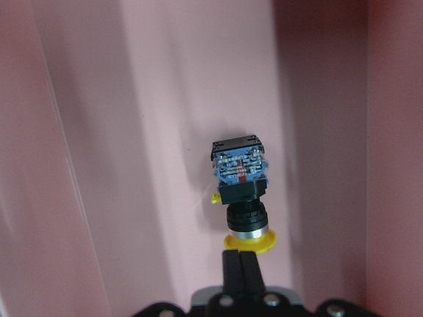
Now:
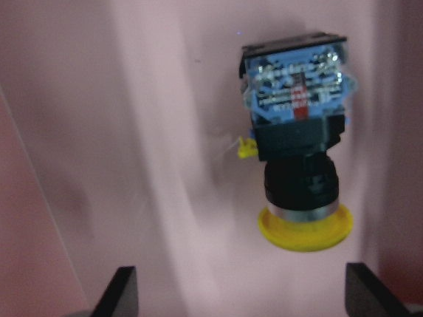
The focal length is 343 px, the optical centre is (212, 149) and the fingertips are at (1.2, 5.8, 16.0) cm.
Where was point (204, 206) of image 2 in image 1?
[191, 230]
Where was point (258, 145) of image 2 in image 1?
[221, 196]
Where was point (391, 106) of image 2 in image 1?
[297, 172]
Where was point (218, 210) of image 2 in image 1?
[200, 233]
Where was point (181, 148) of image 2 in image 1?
[177, 196]
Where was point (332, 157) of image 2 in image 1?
[263, 201]
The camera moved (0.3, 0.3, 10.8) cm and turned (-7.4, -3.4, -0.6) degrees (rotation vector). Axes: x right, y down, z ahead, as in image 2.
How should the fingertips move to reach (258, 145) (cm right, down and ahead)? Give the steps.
Match in image 1: (221, 196)
Lens distortion: small
With the camera's turn undone = (221, 196) rotated by (7.4, 3.4, 0.6) degrees = (241, 152)
Disparity in x = 241 − 258 = -17 px
Pixels from centre = 241 − 212 = 29 px
Depth = (focal length × move right − pixels from centre × move ahead) ÷ disparity = (343 × 0.3 − 29 × 10.8) ÷ (-17) = (102.9 − 313.2) ÷ (-17) = -210.3 ÷ (-17) = 12.4 cm
Right of the camera = (x − centre x) × depth ÷ focal length = (258 − 212) × 12.4 ÷ 343 = 1.7 cm
Down from the camera = (y − centre y) × depth ÷ focal length = (145 − 149) × 12.4 ÷ 343 = -0.1 cm
Offset = (right, down, depth) − fingertips = (1.7, -0.1, 12.4) − (1.2, 5.8, 16.0) = (0.5, -5.9, -3.6) cm
Between the fingers? no
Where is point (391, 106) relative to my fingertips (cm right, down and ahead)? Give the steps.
Match in image 1: (297, 172)
Lens distortion: small
With the camera's turn undone = (297, 172) rotated by (7.4, 3.4, 0.6) degrees = (319, 129)
Disparity in x = 319 − 391 = -72 px
Pixels from centre = 319 − 212 = 107 px
Depth = (focal length × move right − pixels from centre × move ahead) ÷ disparity = (343 × 0.3 − 107 × 10.8) ÷ (-72) = (102.9 − 1155.6) ÷ (-72) = -1052.7 ÷ (-72) = 14.6 cm
Right of the camera = (x − centre x) × depth ÷ focal length = (391 − 212) × 14.6 ÷ 343 = 7.6 cm
Down from the camera = (y − centre y) × depth ÷ focal length = (106 − 149) × 14.6 ÷ 343 = -1.8 cm
Offset = (right, down, depth) − fingertips = (7.6, -1.8, 14.6) − (1.2, 5.8, 16.0) = (6.4, -7.6, -1.4) cm
Between the fingers? no
